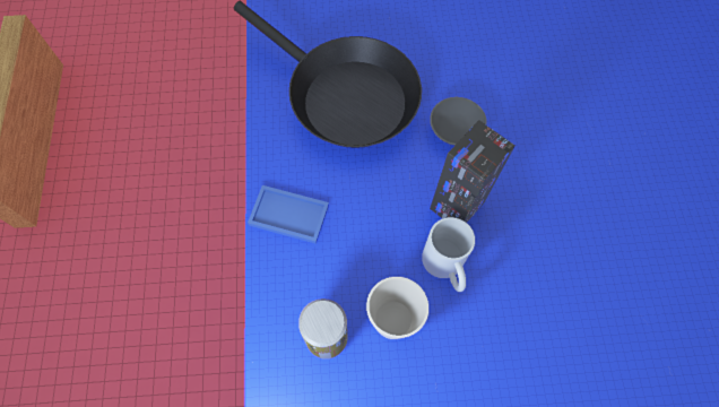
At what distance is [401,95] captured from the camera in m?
1.037

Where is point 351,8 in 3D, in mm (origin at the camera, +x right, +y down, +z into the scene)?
(-18, -398, 1127)

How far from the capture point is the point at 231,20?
2297 millimetres

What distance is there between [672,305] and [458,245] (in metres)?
0.347

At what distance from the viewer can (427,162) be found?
0.985 metres

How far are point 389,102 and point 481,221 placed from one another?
28.0 centimetres

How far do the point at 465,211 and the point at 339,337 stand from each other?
0.281m

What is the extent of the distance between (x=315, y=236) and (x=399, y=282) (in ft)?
0.571

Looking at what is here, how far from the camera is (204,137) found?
2.070 m

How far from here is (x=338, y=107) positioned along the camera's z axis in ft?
3.361

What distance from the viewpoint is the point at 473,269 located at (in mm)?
905

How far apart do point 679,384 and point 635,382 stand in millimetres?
65

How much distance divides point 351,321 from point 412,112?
0.384 meters

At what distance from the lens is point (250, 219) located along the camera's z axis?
92.3 cm

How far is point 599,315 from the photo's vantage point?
34.53 inches

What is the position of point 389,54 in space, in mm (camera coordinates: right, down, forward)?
(56, -280, 1042)

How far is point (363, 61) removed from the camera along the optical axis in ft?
3.499

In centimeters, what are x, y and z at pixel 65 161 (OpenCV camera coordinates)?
(-109.5, -15.8, 202.2)
